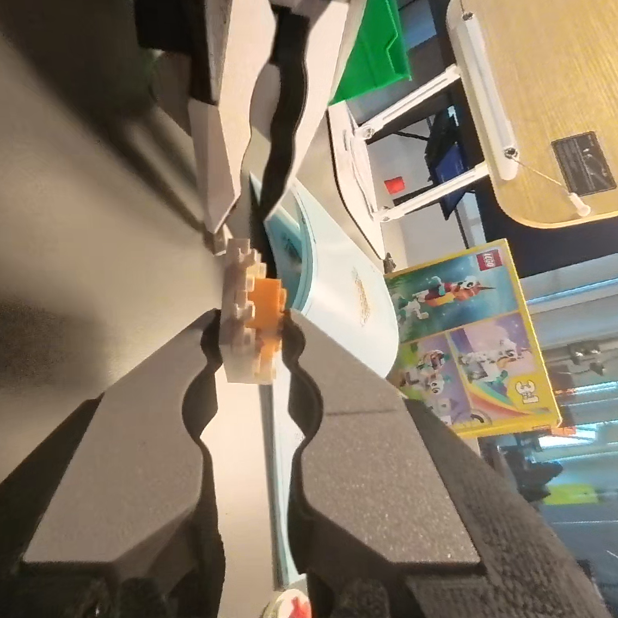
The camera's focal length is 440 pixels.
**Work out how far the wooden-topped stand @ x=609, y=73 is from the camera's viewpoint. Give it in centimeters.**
Roughly 53.4 cm.

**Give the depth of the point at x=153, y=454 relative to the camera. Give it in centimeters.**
Roughly 7.6 cm.

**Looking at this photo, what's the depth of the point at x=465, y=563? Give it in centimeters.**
Roughly 6.3 cm.

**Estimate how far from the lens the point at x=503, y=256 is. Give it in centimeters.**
Roughly 48.4 cm.

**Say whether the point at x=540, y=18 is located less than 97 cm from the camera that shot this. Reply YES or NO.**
YES.

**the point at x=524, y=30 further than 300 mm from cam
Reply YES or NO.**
YES.

